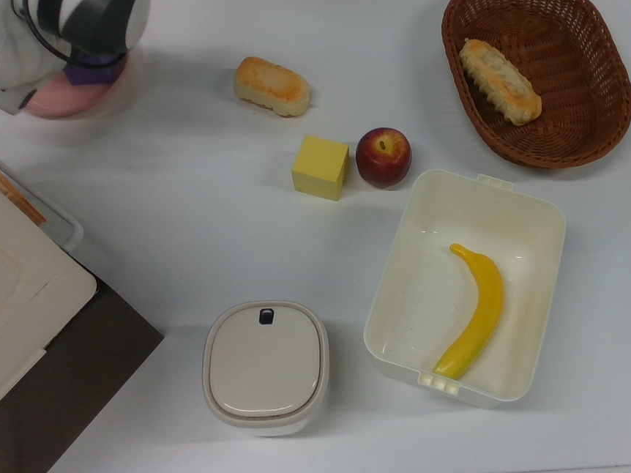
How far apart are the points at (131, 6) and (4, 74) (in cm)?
13.8
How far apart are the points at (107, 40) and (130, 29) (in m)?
0.03
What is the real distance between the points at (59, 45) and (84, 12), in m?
0.13
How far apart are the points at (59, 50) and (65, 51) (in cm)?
1.9
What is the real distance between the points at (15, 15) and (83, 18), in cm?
7.6
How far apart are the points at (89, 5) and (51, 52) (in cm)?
12.4
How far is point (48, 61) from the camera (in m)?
0.73
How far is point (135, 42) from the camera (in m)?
0.69
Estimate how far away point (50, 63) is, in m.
0.74
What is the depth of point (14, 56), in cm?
63.9
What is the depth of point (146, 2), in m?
0.68
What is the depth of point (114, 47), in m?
0.68
